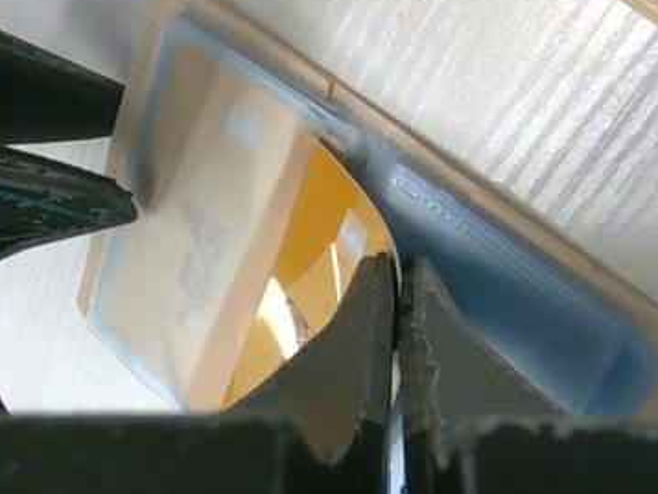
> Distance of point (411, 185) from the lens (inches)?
About 6.3 in.
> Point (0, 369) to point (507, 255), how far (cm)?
About 21.8 cm.
